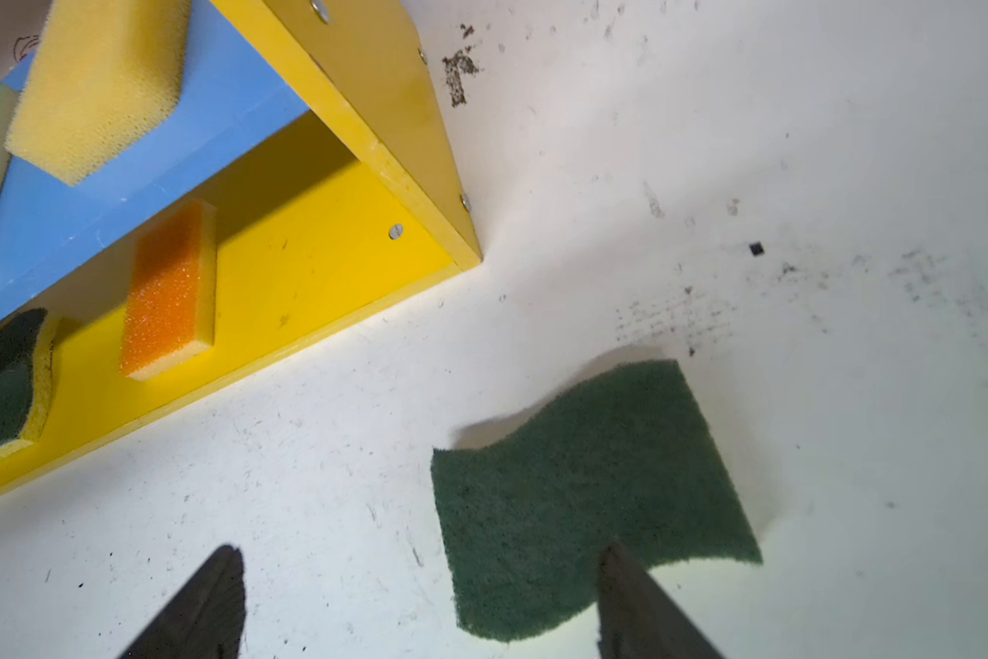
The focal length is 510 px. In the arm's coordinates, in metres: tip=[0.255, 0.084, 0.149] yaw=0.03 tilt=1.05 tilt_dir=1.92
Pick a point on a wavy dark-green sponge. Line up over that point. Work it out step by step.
Wavy dark-green sponge: at (613, 470)
Where the gripper would land: (565, 572)
Error right in the picture ≈ 0.023 m
Error up in the picture ≈ 0.031 m
Picture right, in the arm's axes = (cos(yaw), sin(yaw)) = (cos(0.03), sin(0.03)) = (1.000, 0.030)
Picture up, in the arm's axes = (-sin(yaw), cos(yaw)) = (-0.030, 1.000)
Move = error right × picture right + error up × picture up = 0.023 × (1.000, 0.030) + 0.031 × (-0.030, 1.000) = (0.022, 0.032) m
New position = tip + move = (0.255, 0.084) + (0.022, 0.032) = (0.277, 0.116) m
Distance to move = √(0.022² + 0.032²) = 0.039 m
Lined up before the move (within 0.02 m)? 0.039 ≥ 0.02, so no
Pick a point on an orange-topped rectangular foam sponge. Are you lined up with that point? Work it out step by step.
Orange-topped rectangular foam sponge: at (175, 261)
Where the gripper would land: (565, 572)
Error right in the picture ≈ -0.249 m
Error up in the picture ≈ 0.185 m
Picture right, in the arm's axes = (cos(yaw), sin(yaw)) = (cos(0.03), sin(0.03)) = (1.000, 0.030)
Picture up, in the arm's axes = (-sin(yaw), cos(yaw)) = (-0.030, 1.000)
Move = error right × picture right + error up × picture up = -0.249 × (1.000, 0.030) + 0.185 × (-0.030, 1.000) = (-0.255, 0.178) m
New position = tip + move = (0.255, 0.084) + (-0.255, 0.178) = (0.000, 0.262) m
Distance to move = √((-0.255)² + 0.178²) = 0.311 m
Lined up (within 0.02 m)? 0.311 ≥ 0.02, so no
